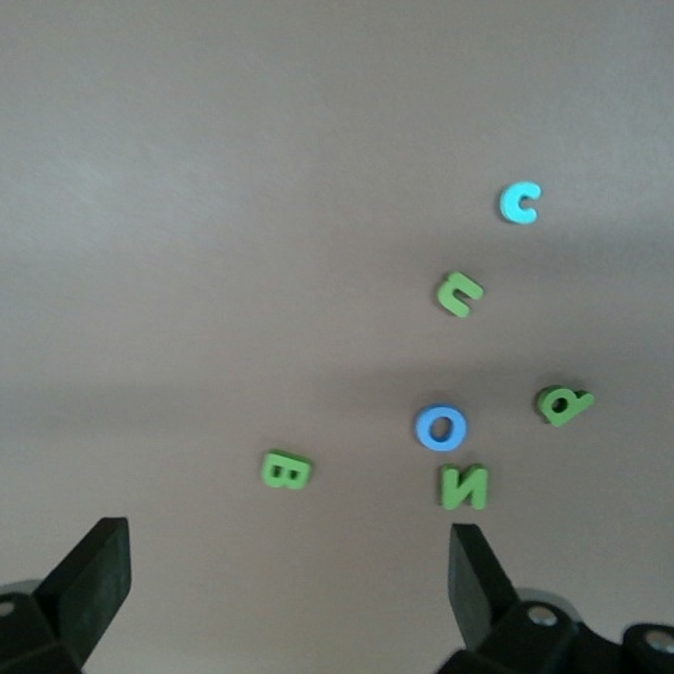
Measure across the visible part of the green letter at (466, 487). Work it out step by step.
Actual size ≈ 3.2 cm
Edges: (441, 487), (486, 487)
Size in pixels = 486 - 441 = 45 px
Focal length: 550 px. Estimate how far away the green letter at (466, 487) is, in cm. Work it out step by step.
Depth = focal length × actual size / size in pixels = 550 × 3.2 / 45 = 39.1 cm
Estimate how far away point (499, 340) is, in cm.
36.5
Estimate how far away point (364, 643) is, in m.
0.420
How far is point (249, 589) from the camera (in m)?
0.410
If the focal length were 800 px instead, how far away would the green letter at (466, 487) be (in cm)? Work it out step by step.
Depth = focal length × actual size / size in pixels = 800 × 3.2 / 45 = 56.9 cm
